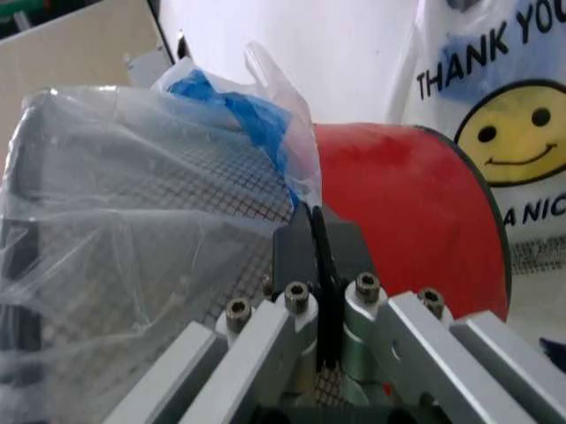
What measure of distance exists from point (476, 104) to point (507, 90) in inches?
1.25

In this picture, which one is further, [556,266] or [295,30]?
[295,30]

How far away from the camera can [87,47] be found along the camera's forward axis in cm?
207.9

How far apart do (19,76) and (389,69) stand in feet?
8.29

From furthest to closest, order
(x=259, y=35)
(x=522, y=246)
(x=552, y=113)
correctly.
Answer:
(x=259, y=35)
(x=522, y=246)
(x=552, y=113)

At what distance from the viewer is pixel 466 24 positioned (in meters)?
0.32

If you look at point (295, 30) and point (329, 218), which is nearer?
point (329, 218)

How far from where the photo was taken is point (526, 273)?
351mm

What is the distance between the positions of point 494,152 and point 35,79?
2607mm

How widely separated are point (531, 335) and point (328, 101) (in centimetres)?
40.4

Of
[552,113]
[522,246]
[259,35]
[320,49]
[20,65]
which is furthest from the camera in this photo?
[20,65]

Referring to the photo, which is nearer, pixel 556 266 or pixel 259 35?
pixel 556 266

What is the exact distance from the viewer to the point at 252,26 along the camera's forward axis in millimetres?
640

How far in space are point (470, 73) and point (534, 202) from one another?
0.13m

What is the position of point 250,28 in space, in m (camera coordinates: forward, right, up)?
(0.649, -0.068, 0.315)

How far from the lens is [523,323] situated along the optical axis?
382 mm

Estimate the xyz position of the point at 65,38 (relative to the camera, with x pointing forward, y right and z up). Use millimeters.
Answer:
(2043, -1553, 946)

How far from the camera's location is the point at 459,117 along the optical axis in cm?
35.0

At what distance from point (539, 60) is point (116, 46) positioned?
2.52 meters

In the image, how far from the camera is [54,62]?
2004mm

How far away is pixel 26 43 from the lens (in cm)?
197.0

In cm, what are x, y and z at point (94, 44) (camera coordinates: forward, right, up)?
(209.3, -137.4, 93.5)

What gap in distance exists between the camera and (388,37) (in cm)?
39.8
